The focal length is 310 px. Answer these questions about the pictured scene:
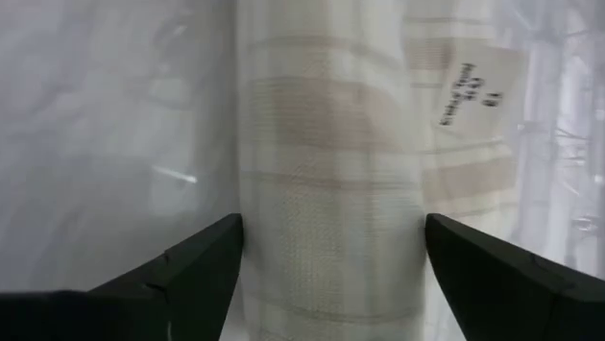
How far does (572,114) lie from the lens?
0.316m

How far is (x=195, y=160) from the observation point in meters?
0.119

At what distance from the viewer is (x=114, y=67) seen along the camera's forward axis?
0.106m

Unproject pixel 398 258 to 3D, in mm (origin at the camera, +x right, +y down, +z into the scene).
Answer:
(30, 28, 99)

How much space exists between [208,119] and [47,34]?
0.055 m

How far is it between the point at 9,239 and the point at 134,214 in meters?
0.033

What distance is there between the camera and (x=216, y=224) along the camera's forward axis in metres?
0.093

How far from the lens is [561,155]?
0.971 ft

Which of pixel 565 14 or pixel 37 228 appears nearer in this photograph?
pixel 37 228

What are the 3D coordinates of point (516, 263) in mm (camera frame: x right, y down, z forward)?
(48, 21, 70)

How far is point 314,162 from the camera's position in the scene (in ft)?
0.316

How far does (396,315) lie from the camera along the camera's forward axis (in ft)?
0.318

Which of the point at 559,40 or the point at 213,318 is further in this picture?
the point at 559,40

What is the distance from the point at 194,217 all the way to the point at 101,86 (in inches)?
2.15

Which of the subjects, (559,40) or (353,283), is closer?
(353,283)

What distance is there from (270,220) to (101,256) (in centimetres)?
5.8

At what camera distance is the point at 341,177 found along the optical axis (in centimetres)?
9.6

